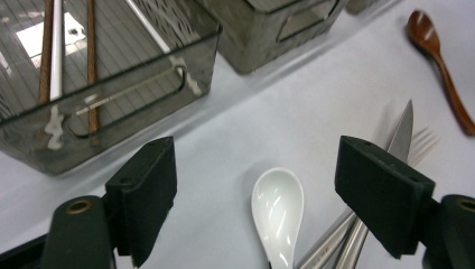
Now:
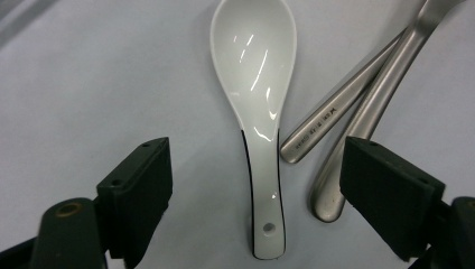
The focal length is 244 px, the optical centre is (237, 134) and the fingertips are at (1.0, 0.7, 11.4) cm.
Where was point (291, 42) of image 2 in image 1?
[300, 200]
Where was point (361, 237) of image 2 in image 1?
out of view
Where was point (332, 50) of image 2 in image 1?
[323, 206]
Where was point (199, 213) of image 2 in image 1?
out of view
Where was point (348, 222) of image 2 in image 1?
out of view
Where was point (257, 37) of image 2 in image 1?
[281, 200]
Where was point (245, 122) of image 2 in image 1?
[272, 256]
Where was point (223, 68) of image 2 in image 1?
[259, 219]
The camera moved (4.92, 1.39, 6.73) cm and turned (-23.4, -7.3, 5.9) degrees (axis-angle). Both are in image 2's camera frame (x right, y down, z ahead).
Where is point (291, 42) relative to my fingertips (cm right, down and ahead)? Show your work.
In image 1: (300, 200)
Lens distortion: small
Corrected for the turn = (300, 200) rotated by (23.4, 7.3, -5.9) degrees = (335, 91)
Parallax in y = 91 − 42 = 49 px
Pixels from centre = 91 − 134 = -43 px
Depth = (focal length × move down − pixels from centre × move ahead) / parallax = (244 × 1.39 − (-43) × 6.73) / 49 = (339.16 − (-289.39)) / 49 = 628.55 / 49 = 12.8 cm
Right of the camera = (x − centre x) × depth / focal length = (291 − 237) × 12.8 / 244 = 2.8 cm
Down from the camera = (y − centre y) × depth / focal length = (42 − 134) × 12.8 / 244 = -4.8 cm
Offset = (right, down, depth) − fingertips = (2.8, -4.8, 12.8) − (1.0, 0.7, 11.4) = (1.8, -5.5, 1.4) cm
Is that point where the fingertips would close? no
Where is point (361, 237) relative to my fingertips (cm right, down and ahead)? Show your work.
In image 1: out of view, so can't triangulate
Estimated depth ≈ 13.3 cm
Right of the camera = (x − centre x) × depth / focal length = (361 − 237) × 13.3 / 244 = 6.8 cm
Down from the camera = (y − centre y) × depth / focal length = (237 − 134) × 13.3 / 244 = 5.6 cm
Offset = (right, down, depth) − fingertips = (6.8, 5.6, 13.3) − (1.0, 0.7, 11.4) = (5.8, 4.9, 1.9) cm
Is that point where the fingertips would close? no
